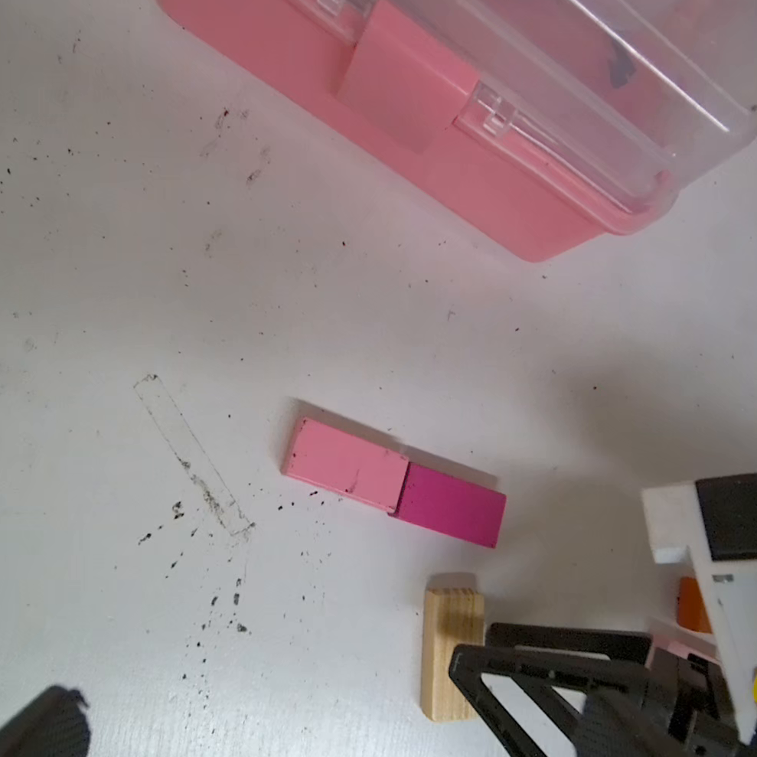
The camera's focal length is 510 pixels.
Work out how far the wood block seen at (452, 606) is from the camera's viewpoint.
Looks like 268 millimetres.
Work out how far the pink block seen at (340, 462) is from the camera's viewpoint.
Looks like 253 millimetres.
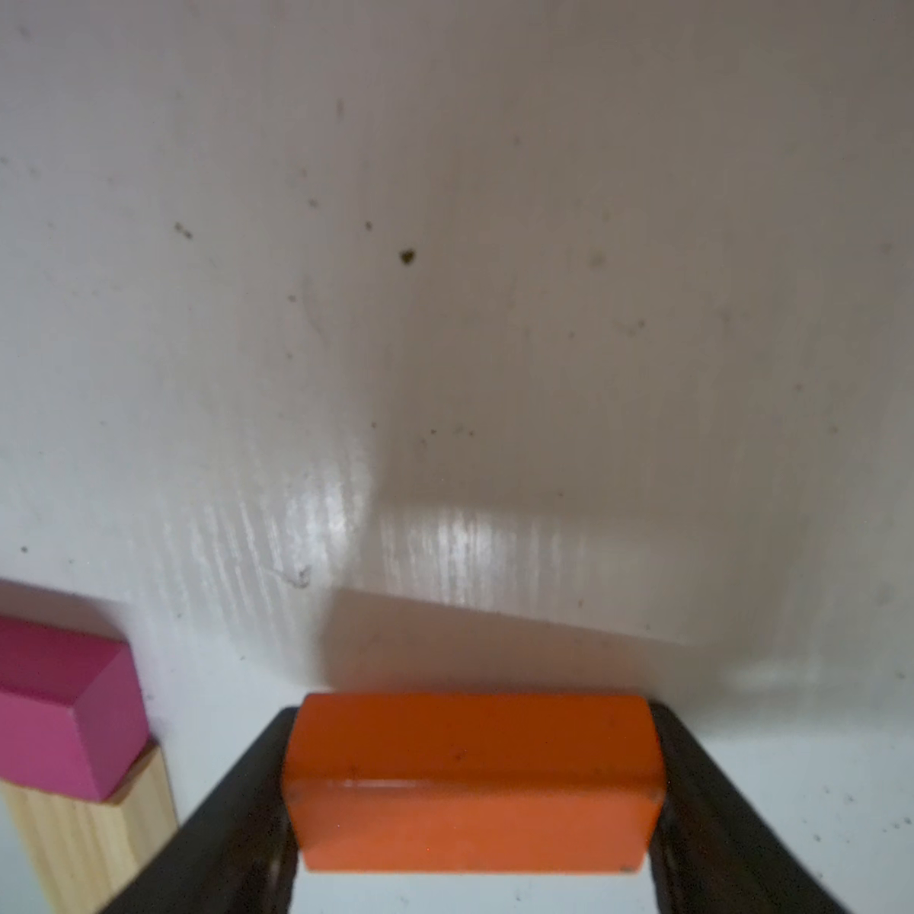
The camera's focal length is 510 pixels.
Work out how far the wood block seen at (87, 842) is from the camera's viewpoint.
Looks like 120 millimetres.
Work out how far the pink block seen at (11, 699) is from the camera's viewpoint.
Looks like 94 millimetres.
